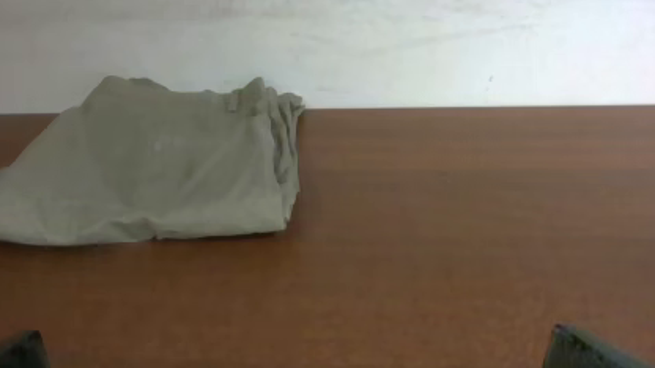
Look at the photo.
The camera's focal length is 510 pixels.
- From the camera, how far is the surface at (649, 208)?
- In camera coordinates, the surface at (649, 208) has a depth of 0.434 metres.
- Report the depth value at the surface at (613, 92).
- The photo places the surface at (613, 92) at a depth of 0.603 metres.
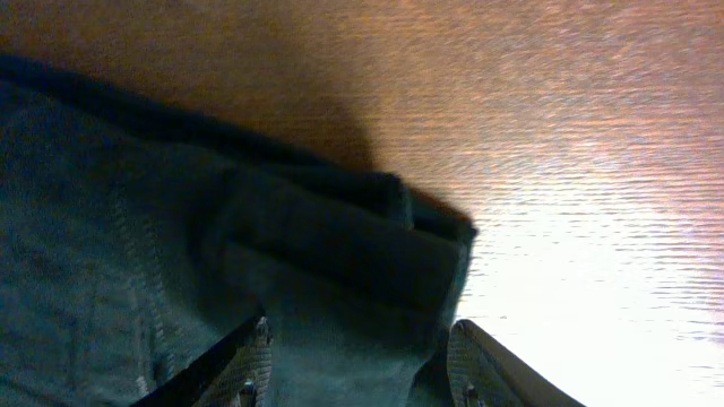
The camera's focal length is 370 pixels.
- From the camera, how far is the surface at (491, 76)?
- In camera coordinates, the surface at (491, 76) has a depth of 0.129 metres.
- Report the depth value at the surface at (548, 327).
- The photo places the surface at (548, 327) at a depth of 0.158 metres.
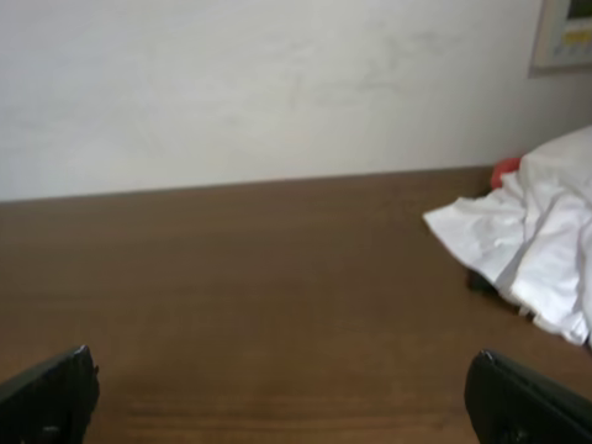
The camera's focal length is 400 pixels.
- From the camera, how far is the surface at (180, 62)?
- In camera coordinates, the surface at (180, 62) has a depth of 0.546 metres.
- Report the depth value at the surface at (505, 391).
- The photo places the surface at (505, 391) at a depth of 0.081 metres.
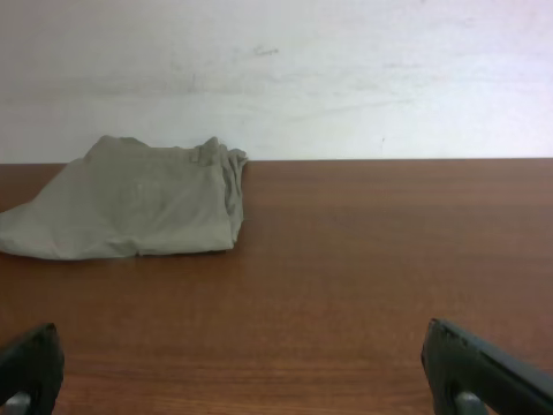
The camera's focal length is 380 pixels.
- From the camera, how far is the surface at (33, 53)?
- In camera coordinates, the surface at (33, 53) has a depth of 0.556 metres.
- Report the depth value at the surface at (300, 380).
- The photo places the surface at (300, 380) at a depth of 0.277 metres.
